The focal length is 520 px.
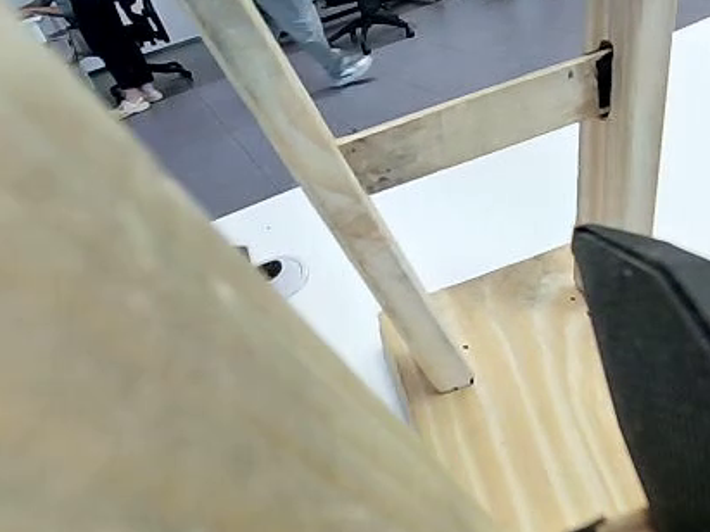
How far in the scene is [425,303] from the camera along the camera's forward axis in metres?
0.217

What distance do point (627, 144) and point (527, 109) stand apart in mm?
43

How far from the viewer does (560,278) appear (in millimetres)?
292

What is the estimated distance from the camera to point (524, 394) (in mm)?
243

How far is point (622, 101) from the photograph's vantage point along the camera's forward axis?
0.621ft

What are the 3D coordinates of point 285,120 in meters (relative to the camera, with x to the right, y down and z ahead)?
(-0.022, -0.047, 0.165)

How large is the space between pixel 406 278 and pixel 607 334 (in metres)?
0.127

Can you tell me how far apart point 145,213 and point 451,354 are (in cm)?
19.2

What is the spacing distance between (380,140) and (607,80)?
89 millimetres

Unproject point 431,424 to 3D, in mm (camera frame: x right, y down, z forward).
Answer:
(35, 72, 242)

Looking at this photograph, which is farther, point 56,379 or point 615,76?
point 615,76

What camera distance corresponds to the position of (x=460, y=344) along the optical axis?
0.274 meters

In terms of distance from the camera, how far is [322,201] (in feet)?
0.601

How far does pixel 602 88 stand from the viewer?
19.3cm

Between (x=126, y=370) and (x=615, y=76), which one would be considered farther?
(x=615, y=76)

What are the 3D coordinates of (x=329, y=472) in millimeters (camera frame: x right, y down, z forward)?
(-3, 27, 71)

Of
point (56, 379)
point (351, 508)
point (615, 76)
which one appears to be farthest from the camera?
point (615, 76)

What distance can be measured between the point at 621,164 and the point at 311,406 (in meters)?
0.178

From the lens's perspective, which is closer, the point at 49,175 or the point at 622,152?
the point at 49,175

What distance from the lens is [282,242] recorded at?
0.403 m

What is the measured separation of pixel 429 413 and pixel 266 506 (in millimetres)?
197

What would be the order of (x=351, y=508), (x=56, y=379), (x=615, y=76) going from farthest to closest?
(x=615, y=76), (x=351, y=508), (x=56, y=379)

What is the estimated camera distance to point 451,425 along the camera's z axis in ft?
0.787
